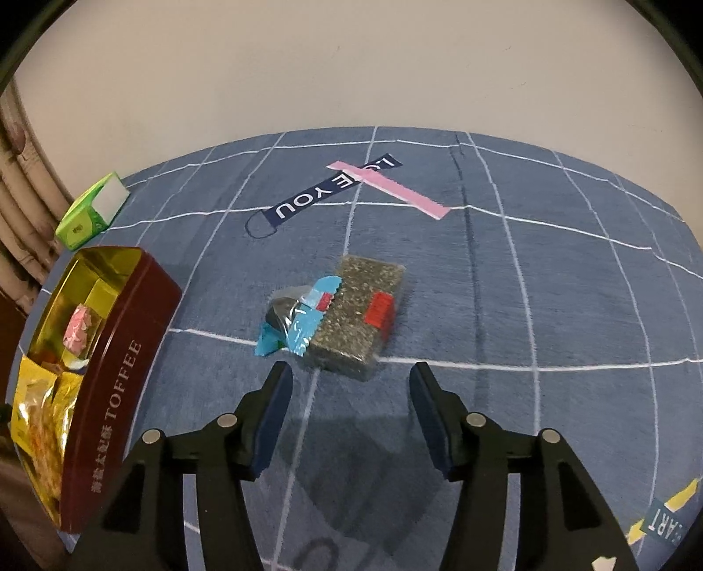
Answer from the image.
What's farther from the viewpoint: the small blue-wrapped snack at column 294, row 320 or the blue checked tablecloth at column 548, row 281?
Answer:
Of the two, the small blue-wrapped snack at column 294, row 320 and the blue checked tablecloth at column 548, row 281, the farther is the blue checked tablecloth.
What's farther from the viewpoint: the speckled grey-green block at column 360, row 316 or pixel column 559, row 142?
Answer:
Of the two, the speckled grey-green block at column 360, row 316 and pixel column 559, row 142, the farther is pixel column 559, row 142.
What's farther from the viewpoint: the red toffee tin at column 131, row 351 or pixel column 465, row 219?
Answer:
Of the two, the red toffee tin at column 131, row 351 and pixel column 465, row 219, the farther is pixel column 465, row 219.
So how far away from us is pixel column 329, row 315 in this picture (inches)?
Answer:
The distance between the lens and pixel column 329, row 315 is 5.1 inches.
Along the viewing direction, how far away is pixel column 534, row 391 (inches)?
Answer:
Pixel column 534, row 391 sits 4.7 inches from the camera.
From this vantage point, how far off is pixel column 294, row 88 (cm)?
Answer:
In this image, the depth of pixel column 294, row 88 is roughly 27.1 centimeters.
